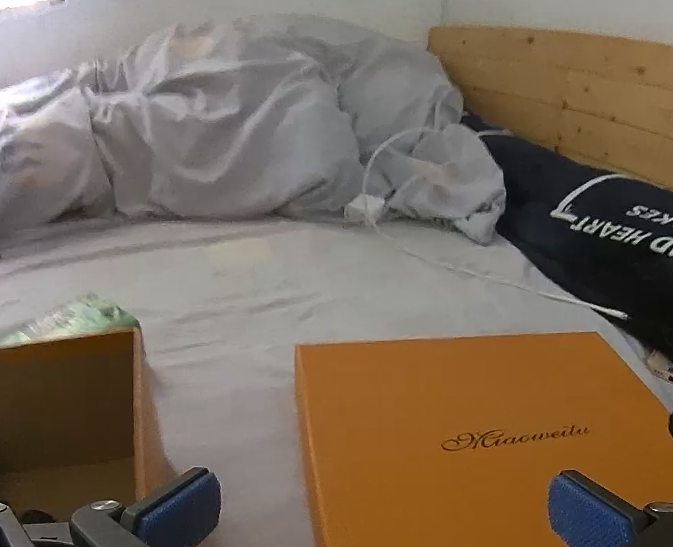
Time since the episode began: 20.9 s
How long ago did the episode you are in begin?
The episode began 20.9 seconds ago.

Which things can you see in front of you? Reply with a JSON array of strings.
["open box", "orange box lid", "grey duvet", "grey bed sheet", "white cable", "white plug", "wooden headboard", "black fabric with white lettering", "crumpled green item"]

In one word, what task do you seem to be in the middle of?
Packing

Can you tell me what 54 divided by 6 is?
54 divided by 6 is 9.

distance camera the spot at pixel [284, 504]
0.31 m

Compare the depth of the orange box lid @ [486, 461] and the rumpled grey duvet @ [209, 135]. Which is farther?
The rumpled grey duvet

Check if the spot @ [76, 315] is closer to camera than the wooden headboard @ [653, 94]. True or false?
True

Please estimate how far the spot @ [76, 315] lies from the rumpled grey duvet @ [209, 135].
0.48 m

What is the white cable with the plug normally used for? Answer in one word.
Charging

